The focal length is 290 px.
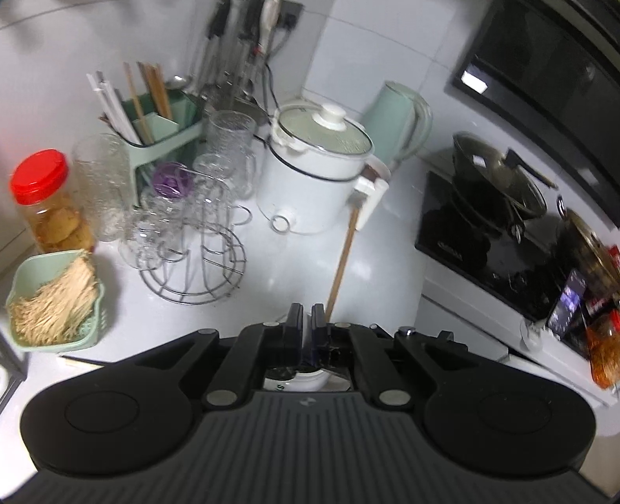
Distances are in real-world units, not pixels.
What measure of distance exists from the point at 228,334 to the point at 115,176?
0.263 meters

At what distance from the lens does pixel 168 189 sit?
1.082ft

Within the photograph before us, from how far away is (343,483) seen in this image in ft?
0.125

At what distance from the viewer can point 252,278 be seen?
0.440 meters

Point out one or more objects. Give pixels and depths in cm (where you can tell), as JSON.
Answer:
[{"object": "wooden handle", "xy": [342, 259]}, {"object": "stove", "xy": [493, 246], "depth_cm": 71.4}, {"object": "jar", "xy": [293, 382]}]

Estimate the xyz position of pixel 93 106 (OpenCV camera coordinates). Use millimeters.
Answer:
(-328, -215, 311)

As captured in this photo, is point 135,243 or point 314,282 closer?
point 135,243

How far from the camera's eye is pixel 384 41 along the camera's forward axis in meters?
0.772

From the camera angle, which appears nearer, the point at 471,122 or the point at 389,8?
the point at 389,8

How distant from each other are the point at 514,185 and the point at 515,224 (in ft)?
1.156

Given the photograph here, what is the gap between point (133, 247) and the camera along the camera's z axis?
1.075 feet

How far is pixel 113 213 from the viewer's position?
35.4 centimetres

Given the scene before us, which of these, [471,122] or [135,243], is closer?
[135,243]

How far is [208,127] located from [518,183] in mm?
778

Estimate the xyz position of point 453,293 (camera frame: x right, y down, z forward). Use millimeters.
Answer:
(300, 89, 563)

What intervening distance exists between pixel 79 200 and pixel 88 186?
3.3 cm

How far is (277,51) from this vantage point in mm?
684

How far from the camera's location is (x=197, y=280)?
40.5 centimetres
